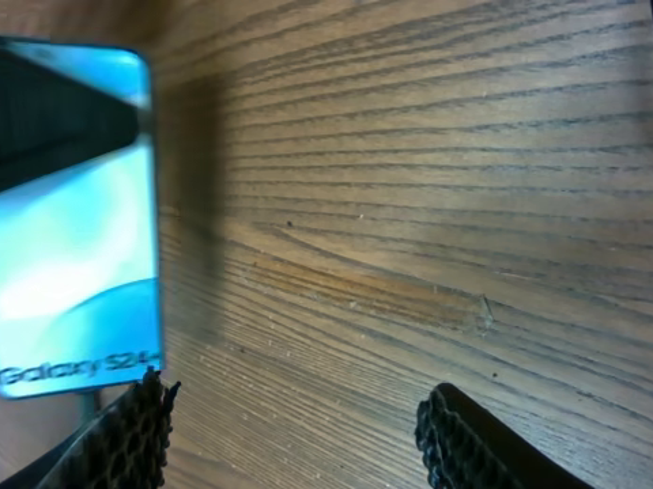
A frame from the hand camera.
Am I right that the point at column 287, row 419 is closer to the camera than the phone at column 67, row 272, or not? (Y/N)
N

